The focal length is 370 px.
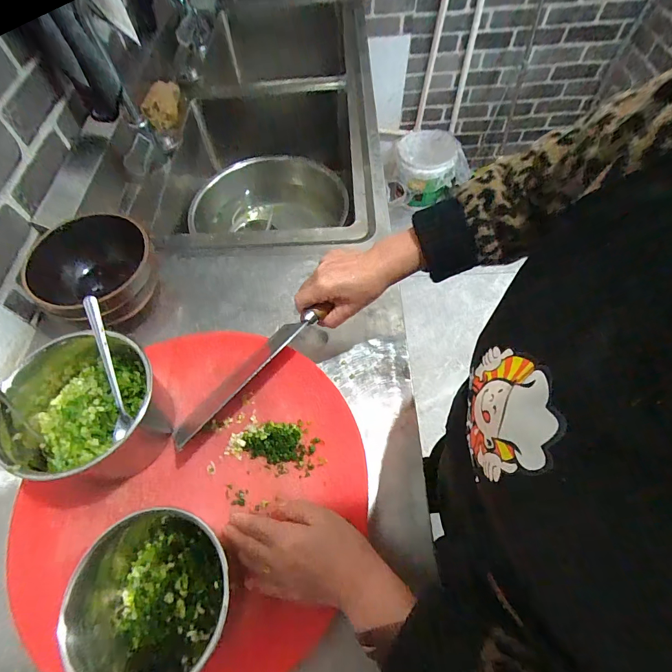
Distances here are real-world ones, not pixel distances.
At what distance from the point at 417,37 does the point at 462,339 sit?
3.784 ft

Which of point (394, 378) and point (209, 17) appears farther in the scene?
point (209, 17)

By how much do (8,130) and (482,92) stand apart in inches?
64.98

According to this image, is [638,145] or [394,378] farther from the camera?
[394,378]

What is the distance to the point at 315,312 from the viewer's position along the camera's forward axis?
1.499ft

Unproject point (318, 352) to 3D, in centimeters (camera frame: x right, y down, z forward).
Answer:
(-2.8, 2.6, 56.1)

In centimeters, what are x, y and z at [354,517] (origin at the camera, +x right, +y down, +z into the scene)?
(2.0, 20.1, 40.1)

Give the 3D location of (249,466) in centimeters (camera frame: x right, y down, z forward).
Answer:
(-10.3, 15.6, 43.0)

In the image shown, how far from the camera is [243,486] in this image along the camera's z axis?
0.418 metres

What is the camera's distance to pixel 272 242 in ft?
2.251

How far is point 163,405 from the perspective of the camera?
0.460 m

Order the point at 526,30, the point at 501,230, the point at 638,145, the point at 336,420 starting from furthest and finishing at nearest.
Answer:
the point at 526,30, the point at 336,420, the point at 501,230, the point at 638,145

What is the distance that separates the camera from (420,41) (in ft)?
4.737

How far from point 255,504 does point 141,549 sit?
4.76 inches

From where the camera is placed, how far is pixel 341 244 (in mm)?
680

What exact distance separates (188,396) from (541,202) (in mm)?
459

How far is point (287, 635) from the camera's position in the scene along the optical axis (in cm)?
35.2

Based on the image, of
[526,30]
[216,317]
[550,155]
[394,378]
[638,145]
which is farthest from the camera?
[526,30]

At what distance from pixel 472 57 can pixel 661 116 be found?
1.577m

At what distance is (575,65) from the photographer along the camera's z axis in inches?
58.31

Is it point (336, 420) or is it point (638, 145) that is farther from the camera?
point (336, 420)

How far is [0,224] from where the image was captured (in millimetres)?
524

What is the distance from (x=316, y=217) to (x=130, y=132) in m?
0.469
